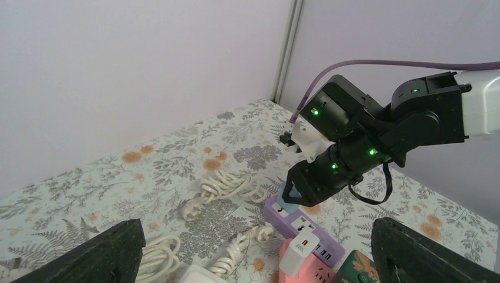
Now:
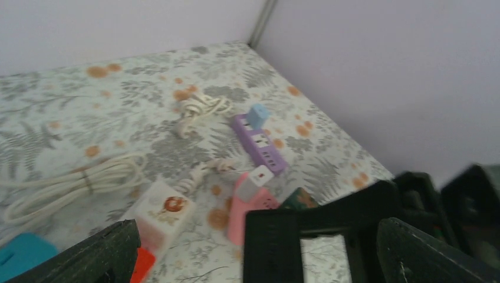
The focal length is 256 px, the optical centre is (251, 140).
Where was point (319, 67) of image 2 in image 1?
hidden
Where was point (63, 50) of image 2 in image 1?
[101, 144]
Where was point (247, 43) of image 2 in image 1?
[271, 99]
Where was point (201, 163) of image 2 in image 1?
[239, 234]
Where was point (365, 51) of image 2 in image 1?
[395, 81]
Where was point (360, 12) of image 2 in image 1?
[378, 44]
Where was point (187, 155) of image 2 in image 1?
[223, 228]
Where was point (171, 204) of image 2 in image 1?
out of view
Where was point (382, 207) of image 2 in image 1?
moved
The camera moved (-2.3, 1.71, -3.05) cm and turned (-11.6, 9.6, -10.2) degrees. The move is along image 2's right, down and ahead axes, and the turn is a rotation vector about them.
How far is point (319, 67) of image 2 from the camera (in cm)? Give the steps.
Same point in image 1: hidden, so can't triangulate
Depth: about 80.7 cm
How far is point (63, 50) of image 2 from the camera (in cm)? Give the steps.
Same point in image 1: (101, 144)
Lens distortion: small
With the camera's turn undone = (101, 144) rotated by (11.6, -9.6, 10.2) degrees = (38, 53)
Parallax in x = 38 - 63 = -25 px
Pixels from centre = 38 - 251 = -213 px
Depth = (focal length * move right - pixels from centre * move ahead) / parallax = (256 * (-2.3) - (-213) * (-3.05)) / (-25) = (-588.8 - 649.65) / (-25) = -1238.45 / (-25) = 49.5 cm
